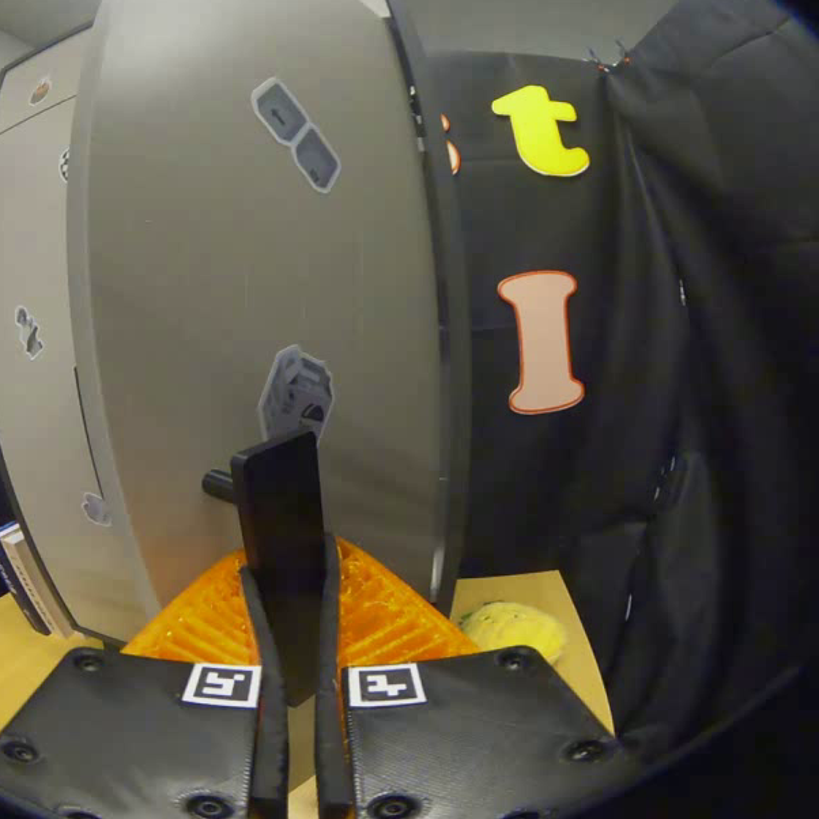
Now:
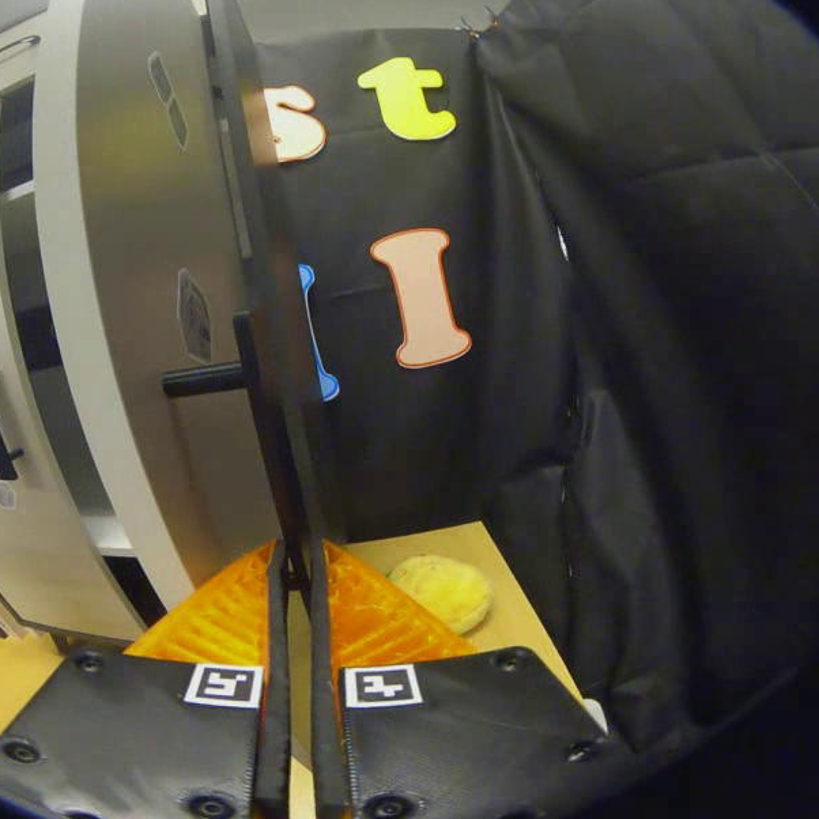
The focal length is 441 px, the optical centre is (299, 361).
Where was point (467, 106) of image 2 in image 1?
[599, 146]
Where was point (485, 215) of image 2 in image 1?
[610, 263]
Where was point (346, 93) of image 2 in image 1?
[480, 118]
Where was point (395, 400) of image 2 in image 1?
[500, 443]
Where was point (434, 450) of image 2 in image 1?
[527, 498]
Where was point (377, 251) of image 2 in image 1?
[505, 289]
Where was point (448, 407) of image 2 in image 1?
[548, 455]
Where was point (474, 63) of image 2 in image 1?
[604, 99]
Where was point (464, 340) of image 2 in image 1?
[578, 391]
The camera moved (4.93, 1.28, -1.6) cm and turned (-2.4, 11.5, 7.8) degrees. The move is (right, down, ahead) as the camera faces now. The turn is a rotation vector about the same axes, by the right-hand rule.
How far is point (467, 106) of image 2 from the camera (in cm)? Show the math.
Same point in image 1: (599, 146)
Lens distortion: too large to triangulate
Estimated depth ≈ 81.3 cm
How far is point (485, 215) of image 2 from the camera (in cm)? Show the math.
Same point in image 1: (610, 263)
Lens distortion: too large to triangulate
Estimated depth ≈ 84.3 cm
